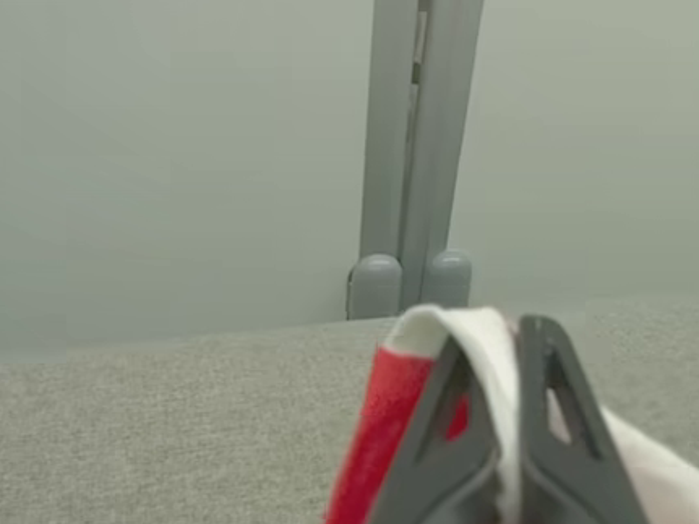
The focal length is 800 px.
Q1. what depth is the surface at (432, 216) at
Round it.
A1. 64 centimeters

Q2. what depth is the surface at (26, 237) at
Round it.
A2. 57 centimeters

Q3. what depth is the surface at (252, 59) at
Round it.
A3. 55 centimeters

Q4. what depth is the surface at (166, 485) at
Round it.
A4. 25 centimeters

